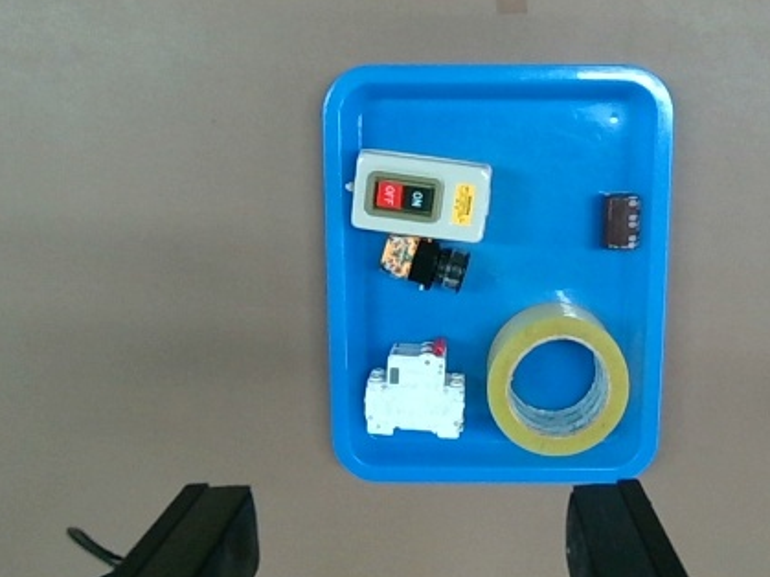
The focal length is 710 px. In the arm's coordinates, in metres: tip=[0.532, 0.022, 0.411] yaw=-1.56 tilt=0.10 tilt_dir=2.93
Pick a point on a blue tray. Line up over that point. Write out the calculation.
Blue tray: pixel (568, 135)
Spot straight below the gripper: (456, 233)
Error right in the picture ≈ 0.090 m
Error up in the picture ≈ 0.077 m
Picture right, in the arm's axes = (cos(yaw), sin(yaw)) = (cos(-1.56), sin(-1.56)) = (0.011, -1.000)
Picture up, in the arm's axes = (-sin(yaw), cos(yaw)) = (1.000, 0.011)
Move = error right · picture right + error up · picture up = 0.090 · (0.011, -1.000) + 0.077 · (1.000, 0.011) = (0.078, -0.089) m
New position = tip + move = (0.532, 0.022) + (0.078, -0.089) = (0.610, -0.067) m
Distance to move = √(0.078² + (-0.089)²) = 0.118 m
Lined up before the move (within 0.02 m)? 0.118 ≥ 0.02, so no
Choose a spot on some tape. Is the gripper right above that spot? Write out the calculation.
Tape: pixel (572, 429)
Spot straight below the gripper: (456, 233)
Error right in the picture ≈ 0.090 m
Error up in the picture ≈ -0.152 m
Picture right, in the arm's axes = (cos(yaw), sin(yaw)) = (cos(-1.56), sin(-1.56)) = (0.011, -1.000)
Picture up, in the arm's axes = (-sin(yaw), cos(yaw)) = (1.000, 0.011)
Move = error right · picture right + error up · picture up = 0.090 · (0.011, -1.000) + (-0.152) · (1.000, 0.011) = (-0.151, -0.092) m
New position = tip + move = (0.532, 0.022) + (-0.151, -0.092) = (0.381, -0.070) m
Distance to move = √((-0.151)² + (-0.092)²) = 0.177 m
Lined up (within 0.02 m)? 0.177 ≥ 0.02, so no
